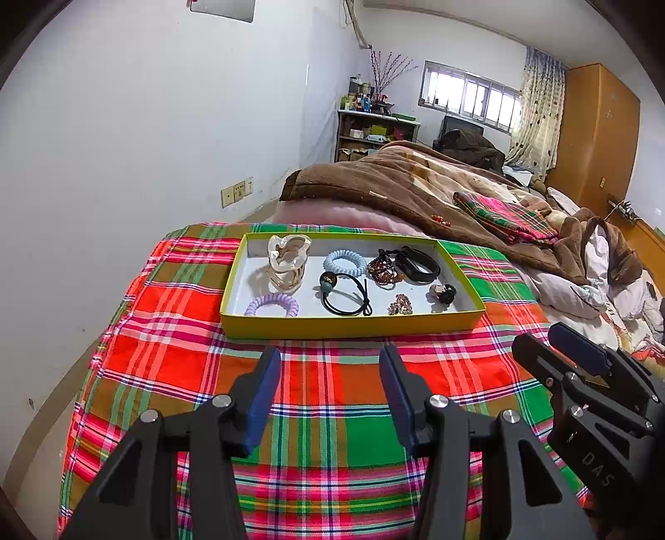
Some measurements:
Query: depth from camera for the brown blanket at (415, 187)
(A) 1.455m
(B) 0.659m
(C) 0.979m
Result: (B)
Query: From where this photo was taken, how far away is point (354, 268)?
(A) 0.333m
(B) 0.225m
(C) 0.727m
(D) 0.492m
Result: (A)
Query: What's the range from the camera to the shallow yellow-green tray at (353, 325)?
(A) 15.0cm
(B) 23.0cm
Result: (B)
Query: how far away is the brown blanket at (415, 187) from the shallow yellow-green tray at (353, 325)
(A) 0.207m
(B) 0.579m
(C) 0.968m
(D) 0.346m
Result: (B)
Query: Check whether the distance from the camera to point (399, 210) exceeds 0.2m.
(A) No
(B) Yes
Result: (B)
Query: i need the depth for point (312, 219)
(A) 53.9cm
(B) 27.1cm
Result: (A)
